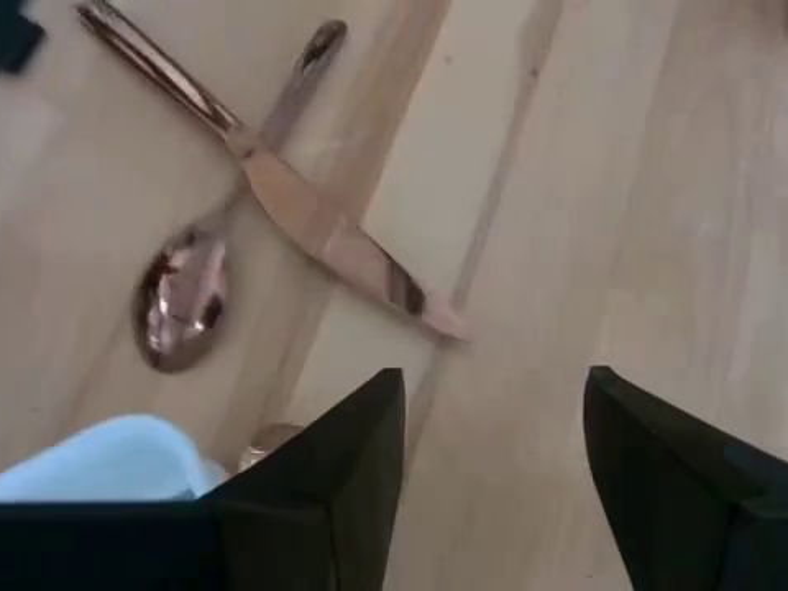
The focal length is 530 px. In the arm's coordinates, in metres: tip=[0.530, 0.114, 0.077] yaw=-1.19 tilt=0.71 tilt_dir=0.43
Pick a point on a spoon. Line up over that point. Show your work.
Spoon: at (189, 293)
Going straight down, the gripper lands at: (476, 430)
Gap right in the picture: about -0.103 m
Gap up in the picture: about 0.048 m
Picture right, in the arm's axes = (cos(yaw), sin(yaw)) = (cos(-1.19), sin(-1.19)) = (0.372, -0.928)
Picture up, in the arm's axes = (-sin(yaw), cos(yaw)) = (0.928, 0.372)
Move = gap right * picture right + gap up * picture up = -0.103 * (0.372, -0.928) + 0.048 * (0.928, 0.372) = (0.006, 0.113) m
Target = tip + move = (0.530, 0.114) + (0.006, 0.113) = (0.536, 0.227) m
Distance to move = sqrt(0.006^2 + 0.113^2) = 0.113 m
Lined up before the move (within 0.02 m)? 0.113 >= 0.02, so no
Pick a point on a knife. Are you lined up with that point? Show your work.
Knife: at (278, 189)
Going straight down, the gripper lands at: (476, 430)
Gap right in the picture: about -0.075 m
Gap up in the picture: about 0.090 m
Picture right, in the arm's axes = (cos(yaw), sin(yaw)) = (cos(-1.19), sin(-1.19)) = (0.372, -0.928)
Picture up, in the arm's axes = (-sin(yaw), cos(yaw)) = (0.928, 0.372)
Move = gap right * picture right + gap up * picture up = -0.075 * (0.372, -0.928) + 0.090 * (0.928, 0.372) = (0.056, 0.103) m
Target = tip + move = (0.530, 0.114) + (0.056, 0.103) = (0.586, 0.217) m
Distance to move = sqrt(0.056^2 + 0.103^2) = 0.117 m
Lined up (within 0.02 m)? 0.117 >= 0.02, so no
